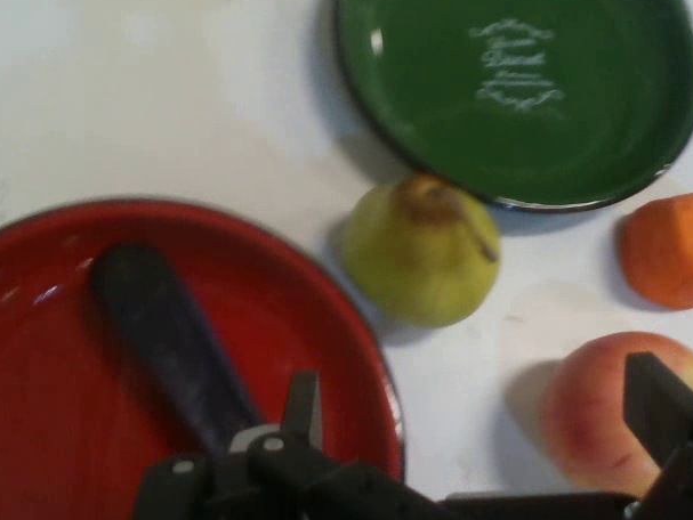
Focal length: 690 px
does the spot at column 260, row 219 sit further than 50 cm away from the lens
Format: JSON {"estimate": false}
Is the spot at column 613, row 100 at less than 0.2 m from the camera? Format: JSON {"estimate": false}
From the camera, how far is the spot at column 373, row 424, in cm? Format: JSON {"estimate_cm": 32.8}
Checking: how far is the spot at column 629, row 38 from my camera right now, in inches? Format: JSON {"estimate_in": 17.3}
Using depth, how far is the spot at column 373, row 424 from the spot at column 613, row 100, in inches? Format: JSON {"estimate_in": 9.9}
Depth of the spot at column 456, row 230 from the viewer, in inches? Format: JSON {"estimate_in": 11.8}
